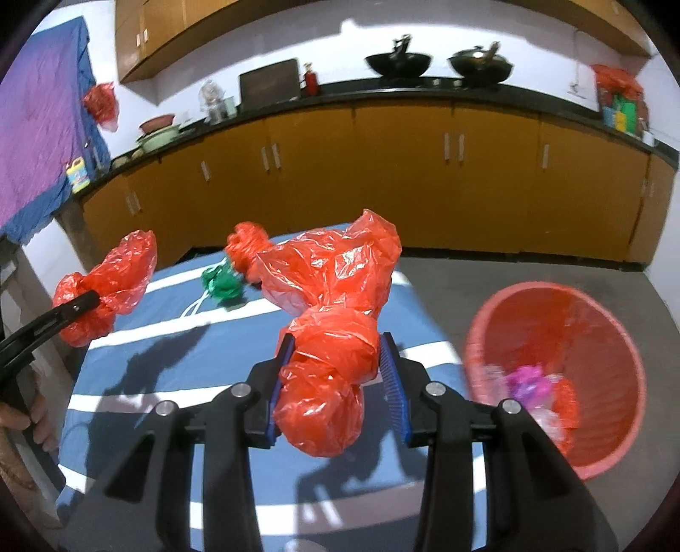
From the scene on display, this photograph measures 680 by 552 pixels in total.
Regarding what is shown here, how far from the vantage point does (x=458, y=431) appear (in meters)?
0.057

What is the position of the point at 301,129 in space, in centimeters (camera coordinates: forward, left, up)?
(93.1, 15.0, 59.7)

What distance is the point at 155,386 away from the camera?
0.242 meters

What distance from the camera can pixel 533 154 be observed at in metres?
0.730

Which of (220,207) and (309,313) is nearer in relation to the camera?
(309,313)

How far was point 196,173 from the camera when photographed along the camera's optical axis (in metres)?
1.160

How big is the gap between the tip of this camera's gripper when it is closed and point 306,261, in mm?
51

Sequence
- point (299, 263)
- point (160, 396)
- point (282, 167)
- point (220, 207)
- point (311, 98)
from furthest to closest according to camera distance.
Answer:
point (220, 207), point (282, 167), point (311, 98), point (160, 396), point (299, 263)

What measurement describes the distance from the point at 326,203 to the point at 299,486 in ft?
3.564

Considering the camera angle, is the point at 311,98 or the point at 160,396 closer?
the point at 160,396

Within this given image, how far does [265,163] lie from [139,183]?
2.479 ft

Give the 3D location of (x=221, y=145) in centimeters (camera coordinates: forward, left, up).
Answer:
(103.7, 55.7, 62.3)

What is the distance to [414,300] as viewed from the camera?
0.311 metres

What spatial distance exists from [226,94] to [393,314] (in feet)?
6.090

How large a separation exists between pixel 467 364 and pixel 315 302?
0.182 meters

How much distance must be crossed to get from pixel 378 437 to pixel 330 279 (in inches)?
5.75

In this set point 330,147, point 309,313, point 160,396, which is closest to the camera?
point 309,313

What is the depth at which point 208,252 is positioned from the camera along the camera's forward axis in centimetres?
156.7

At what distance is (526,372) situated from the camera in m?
0.312

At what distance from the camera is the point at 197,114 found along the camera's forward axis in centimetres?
145.7

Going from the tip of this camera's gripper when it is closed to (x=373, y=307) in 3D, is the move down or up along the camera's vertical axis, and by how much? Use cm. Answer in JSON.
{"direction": "up", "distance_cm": 2.1}

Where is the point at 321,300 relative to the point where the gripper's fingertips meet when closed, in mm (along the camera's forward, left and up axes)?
(4, 10, 24)

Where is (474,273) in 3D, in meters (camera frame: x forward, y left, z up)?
(1.056, -0.608, 0.015)

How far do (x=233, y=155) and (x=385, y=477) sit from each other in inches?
50.21

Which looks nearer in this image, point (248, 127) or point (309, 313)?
point (309, 313)

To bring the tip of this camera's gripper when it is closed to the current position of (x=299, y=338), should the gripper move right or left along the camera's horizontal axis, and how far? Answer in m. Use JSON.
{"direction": "left", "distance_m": 0.018}

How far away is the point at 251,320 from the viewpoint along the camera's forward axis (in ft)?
1.044
